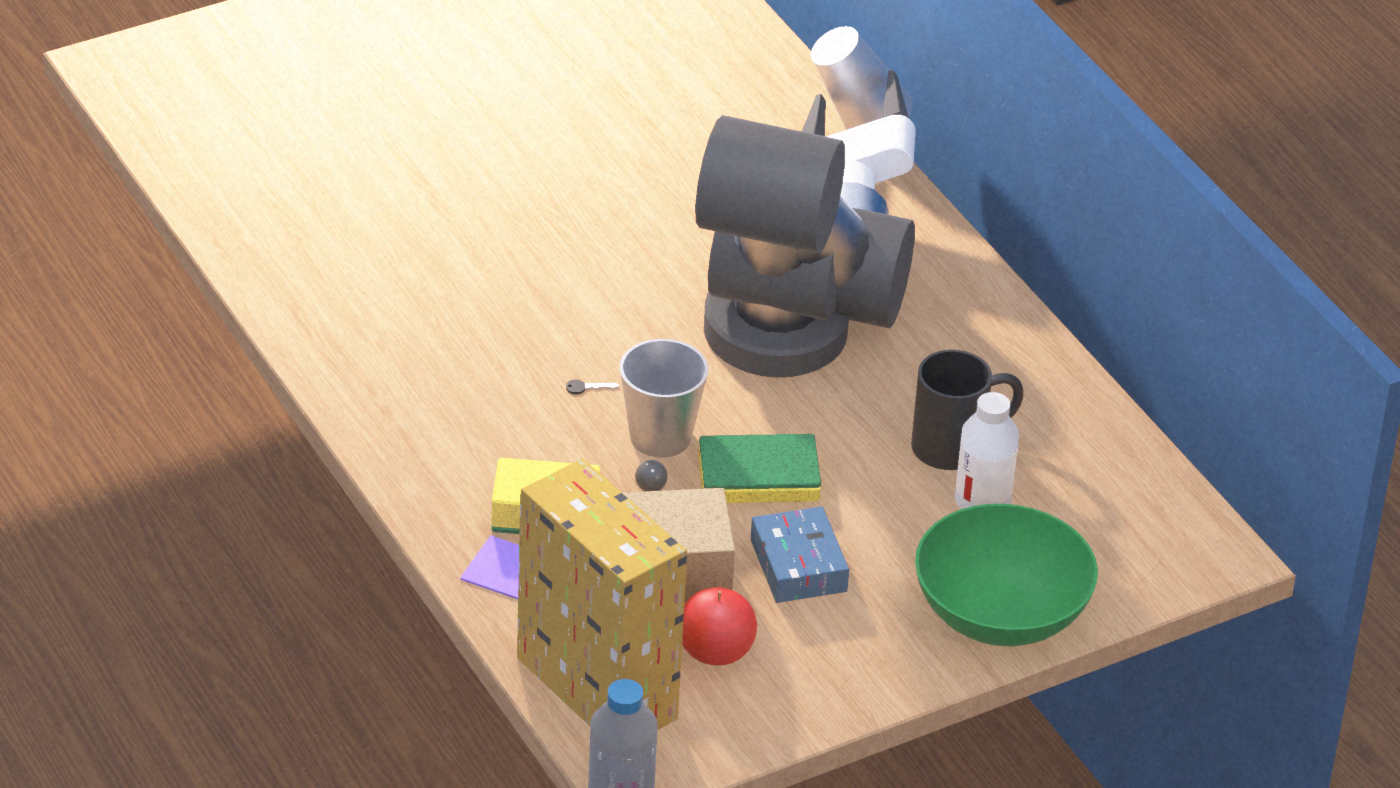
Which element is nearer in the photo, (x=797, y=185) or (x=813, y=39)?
(x=797, y=185)

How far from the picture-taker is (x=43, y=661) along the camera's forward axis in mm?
4843

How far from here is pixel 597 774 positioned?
12.640ft

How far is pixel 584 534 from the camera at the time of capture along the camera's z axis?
384.6cm

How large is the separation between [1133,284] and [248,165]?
0.898 metres

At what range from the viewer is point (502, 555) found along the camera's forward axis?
13.511 ft

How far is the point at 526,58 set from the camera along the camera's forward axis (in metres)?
4.688

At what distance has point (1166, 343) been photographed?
4.362m

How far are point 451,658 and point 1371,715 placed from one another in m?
0.997

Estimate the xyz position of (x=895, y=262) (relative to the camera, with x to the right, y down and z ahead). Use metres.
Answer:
(0.186, -0.125, 4.293)

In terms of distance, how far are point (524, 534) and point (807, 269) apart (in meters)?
0.485

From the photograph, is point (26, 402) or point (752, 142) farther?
point (26, 402)

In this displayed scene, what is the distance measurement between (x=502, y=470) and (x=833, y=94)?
0.612 m

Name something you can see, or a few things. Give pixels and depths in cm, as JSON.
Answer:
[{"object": "tile", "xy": [495, 567], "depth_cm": 410.6}]

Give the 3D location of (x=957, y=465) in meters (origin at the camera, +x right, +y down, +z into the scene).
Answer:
(0.242, 0.067, 4.232)

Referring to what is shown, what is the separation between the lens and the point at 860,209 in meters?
4.348

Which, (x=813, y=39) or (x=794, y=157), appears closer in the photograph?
(x=794, y=157)

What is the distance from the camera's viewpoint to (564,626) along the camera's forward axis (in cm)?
392.4
